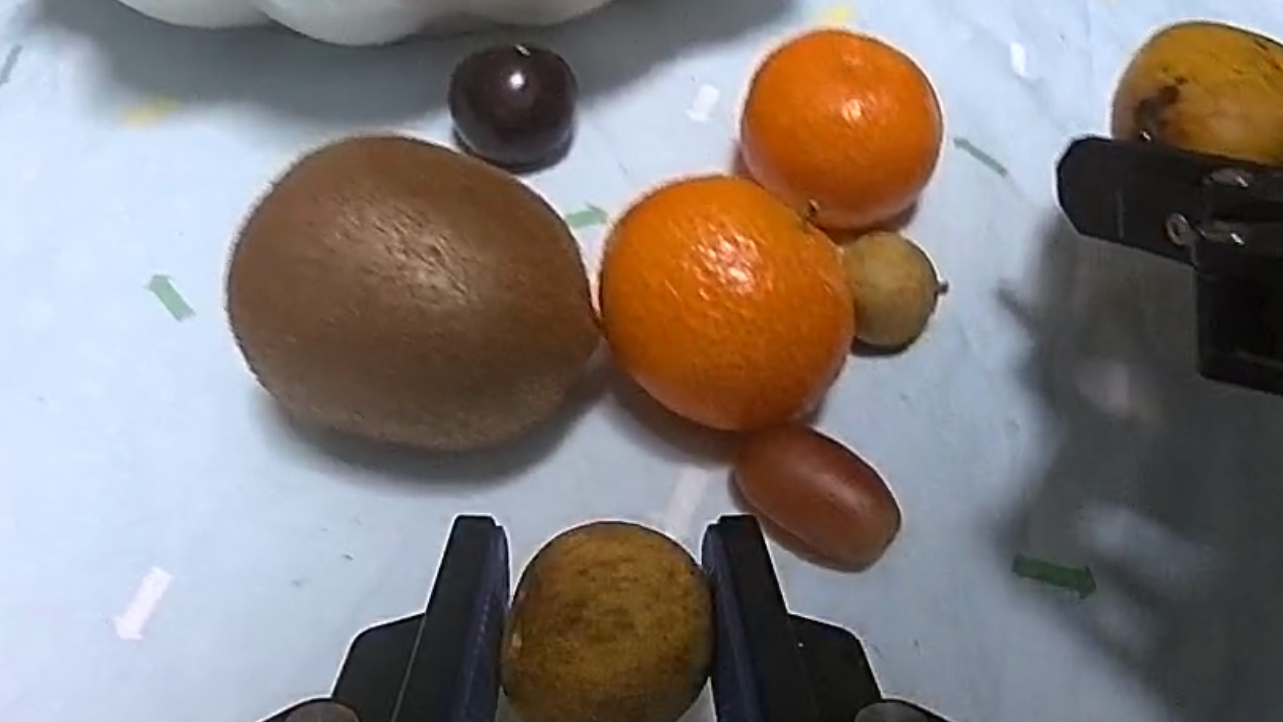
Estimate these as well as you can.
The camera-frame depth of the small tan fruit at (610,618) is 0.10 metres.
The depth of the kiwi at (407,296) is 0.14 metres.
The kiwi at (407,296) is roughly 0.06 metres across.
